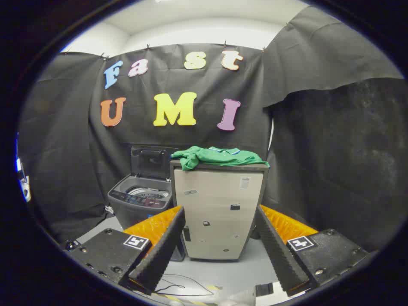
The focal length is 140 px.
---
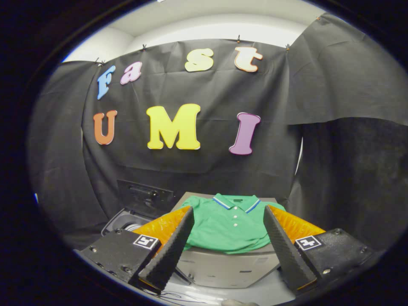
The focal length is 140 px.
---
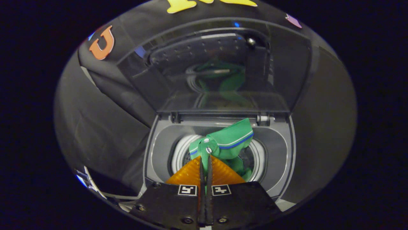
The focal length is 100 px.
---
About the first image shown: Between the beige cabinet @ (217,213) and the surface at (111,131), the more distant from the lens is the surface at (111,131).
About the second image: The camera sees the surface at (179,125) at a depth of 785 mm.
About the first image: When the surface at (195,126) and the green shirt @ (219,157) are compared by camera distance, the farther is the surface at (195,126).
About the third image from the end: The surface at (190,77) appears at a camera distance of 986 mm.
